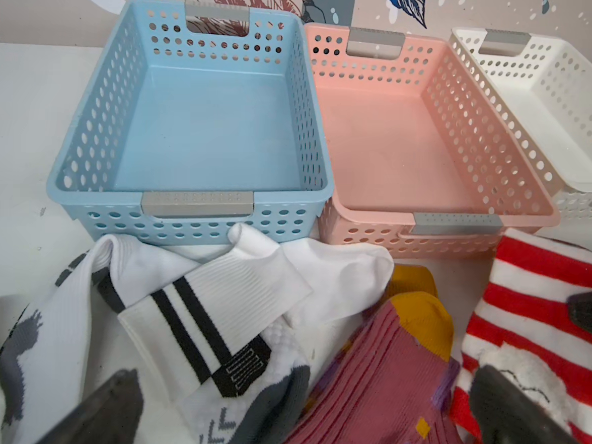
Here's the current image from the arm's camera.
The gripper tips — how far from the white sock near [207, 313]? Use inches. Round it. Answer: Approximately 7 in.
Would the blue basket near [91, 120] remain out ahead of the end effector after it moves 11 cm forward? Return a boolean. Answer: True
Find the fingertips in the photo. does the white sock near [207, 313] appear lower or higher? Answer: Higher.
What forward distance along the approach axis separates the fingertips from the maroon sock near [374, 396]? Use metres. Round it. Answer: Approximately 0.09 m.
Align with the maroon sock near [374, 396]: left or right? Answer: Right.
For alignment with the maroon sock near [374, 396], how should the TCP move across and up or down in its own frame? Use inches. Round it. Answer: Right: 2 in, down: 6 in.
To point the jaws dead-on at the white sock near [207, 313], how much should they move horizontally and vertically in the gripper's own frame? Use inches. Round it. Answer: Left: 3 in, down: 4 in.
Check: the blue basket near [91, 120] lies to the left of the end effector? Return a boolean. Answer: True
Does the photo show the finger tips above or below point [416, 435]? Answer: Above.
